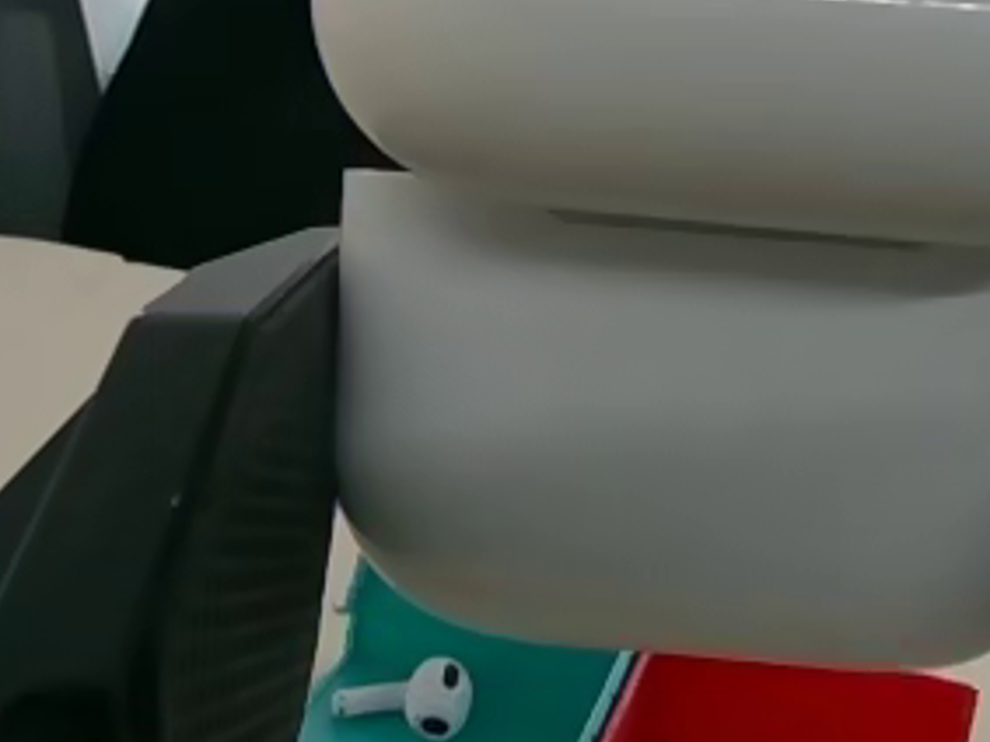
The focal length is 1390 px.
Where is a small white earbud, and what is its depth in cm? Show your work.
Position in the image: (435, 694)
Edge pixels: (334, 698), (470, 698)
Size in the image = 470 - 334 = 136 px
Actual size ≈ 3.7 cm
Distance = focal length × actual size / size in the image = 1390 × 3.7 / 136 = 37.8 cm
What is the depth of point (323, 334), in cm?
9.0
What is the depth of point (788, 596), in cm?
8.6
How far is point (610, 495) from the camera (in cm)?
8.7
